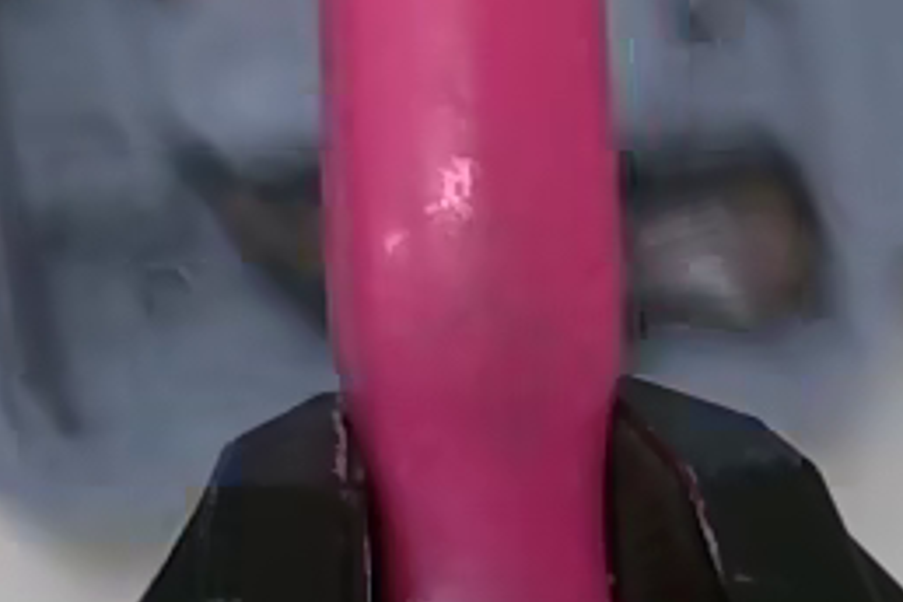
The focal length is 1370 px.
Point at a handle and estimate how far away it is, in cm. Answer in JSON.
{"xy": [467, 75], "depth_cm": 8.9}
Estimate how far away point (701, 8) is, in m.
0.17
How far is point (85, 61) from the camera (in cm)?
16.7
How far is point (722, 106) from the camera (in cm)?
16.8
